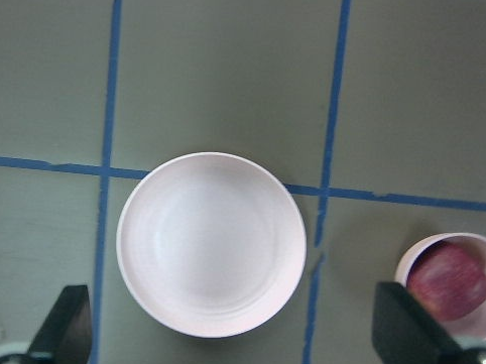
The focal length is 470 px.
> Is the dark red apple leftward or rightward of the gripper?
right
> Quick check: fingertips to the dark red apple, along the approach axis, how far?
around 30.1 cm
